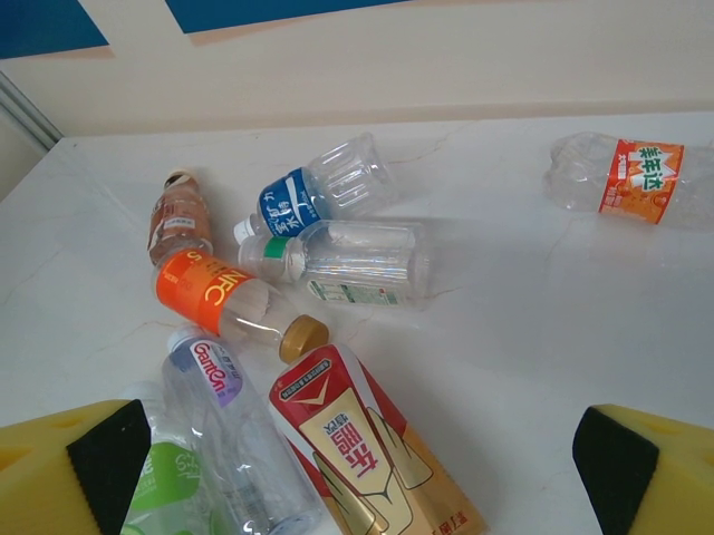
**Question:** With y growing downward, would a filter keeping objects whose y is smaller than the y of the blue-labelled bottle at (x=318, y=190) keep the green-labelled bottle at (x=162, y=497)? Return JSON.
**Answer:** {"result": "no"}

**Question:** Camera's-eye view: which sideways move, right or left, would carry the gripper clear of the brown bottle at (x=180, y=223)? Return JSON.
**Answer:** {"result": "right"}

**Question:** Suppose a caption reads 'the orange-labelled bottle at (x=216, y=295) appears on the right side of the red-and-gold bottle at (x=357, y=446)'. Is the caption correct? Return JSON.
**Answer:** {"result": "no"}

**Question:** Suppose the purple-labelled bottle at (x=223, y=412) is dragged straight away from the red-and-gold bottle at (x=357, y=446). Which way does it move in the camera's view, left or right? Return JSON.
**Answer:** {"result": "left"}

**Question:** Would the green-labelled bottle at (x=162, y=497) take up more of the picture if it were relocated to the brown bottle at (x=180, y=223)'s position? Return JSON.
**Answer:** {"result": "no"}

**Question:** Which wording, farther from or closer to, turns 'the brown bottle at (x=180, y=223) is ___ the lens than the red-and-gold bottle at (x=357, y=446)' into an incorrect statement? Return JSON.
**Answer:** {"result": "closer to"}

